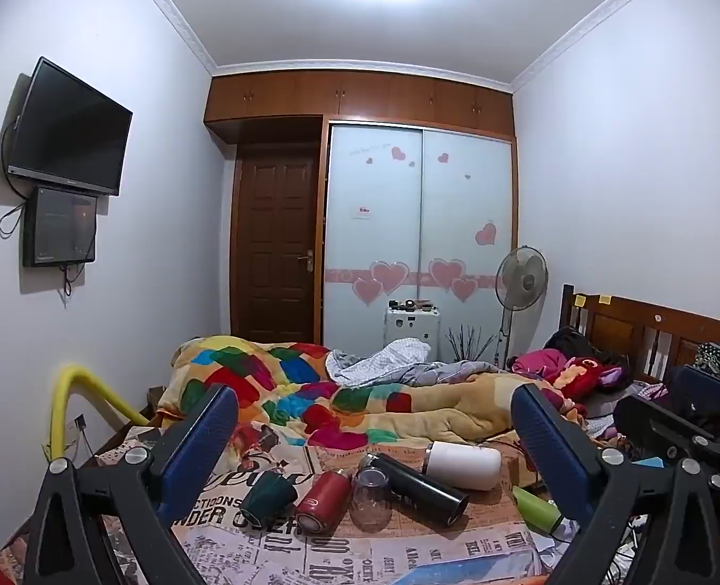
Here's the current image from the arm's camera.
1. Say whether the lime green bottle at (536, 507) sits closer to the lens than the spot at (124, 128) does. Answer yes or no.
yes
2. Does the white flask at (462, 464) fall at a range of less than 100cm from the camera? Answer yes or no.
yes
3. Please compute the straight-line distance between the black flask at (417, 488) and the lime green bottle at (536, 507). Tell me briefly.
Roughly 23.3cm in a straight line.
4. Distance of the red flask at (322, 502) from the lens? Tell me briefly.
43.0cm or so.
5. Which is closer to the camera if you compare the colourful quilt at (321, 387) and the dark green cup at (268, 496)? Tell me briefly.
The dark green cup, I think.
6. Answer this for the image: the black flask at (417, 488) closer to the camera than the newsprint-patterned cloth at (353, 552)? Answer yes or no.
no
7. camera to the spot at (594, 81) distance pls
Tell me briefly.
Estimated at 119.2cm.
